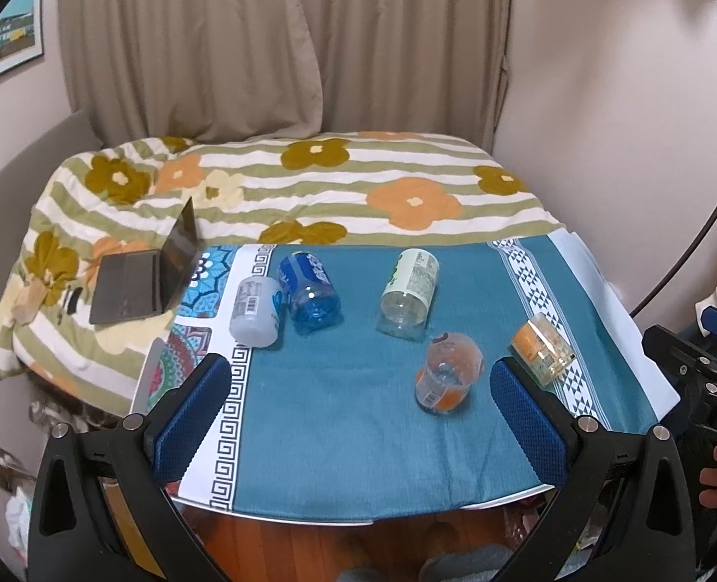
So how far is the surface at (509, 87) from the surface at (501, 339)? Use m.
1.372
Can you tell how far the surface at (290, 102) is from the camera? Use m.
1.169
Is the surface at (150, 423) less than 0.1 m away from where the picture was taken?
Yes
